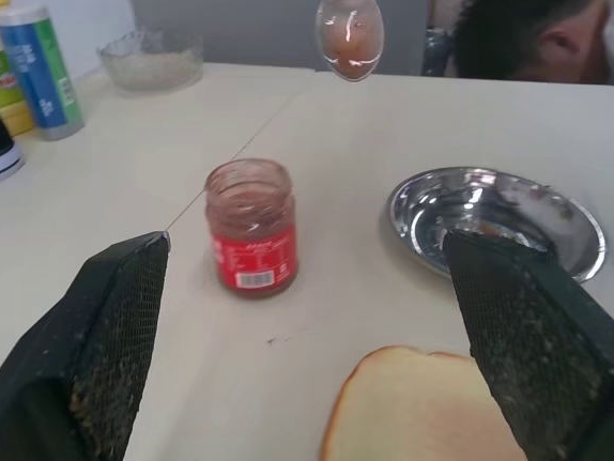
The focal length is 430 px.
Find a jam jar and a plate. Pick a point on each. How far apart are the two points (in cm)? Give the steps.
Jam jar: at (258, 242), depth ≈ 25.4 cm
Plate: at (487, 201), depth ≈ 33.1 cm
Difference in the image plane ≈ 18.0 cm
Depth difference = 33.1 - 25.4 = 7.7 cm
Distance = √(difference in the image plane² + depth difference²) = √(18.0² + 7.7²) = 19.6 cm
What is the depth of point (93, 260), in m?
0.075
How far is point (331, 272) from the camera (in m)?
0.299
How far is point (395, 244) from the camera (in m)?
0.316
